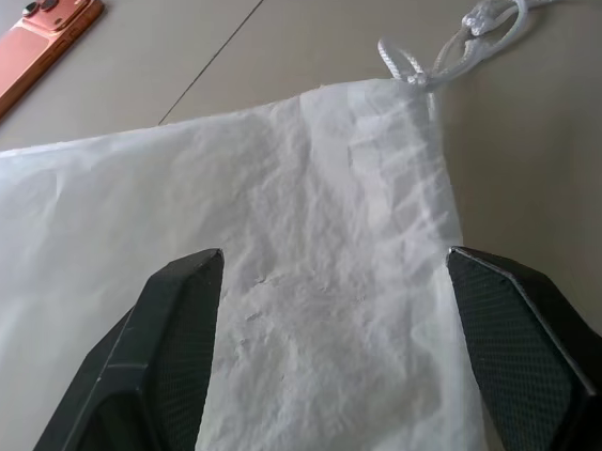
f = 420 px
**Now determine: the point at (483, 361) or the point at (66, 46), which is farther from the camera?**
the point at (66, 46)

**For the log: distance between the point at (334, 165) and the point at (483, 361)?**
approx. 107 millimeters

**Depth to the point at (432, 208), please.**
approx. 143 millimeters

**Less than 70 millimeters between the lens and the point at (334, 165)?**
no

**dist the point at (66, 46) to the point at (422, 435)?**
approx. 367 millimeters

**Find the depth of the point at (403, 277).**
approx. 136 millimeters

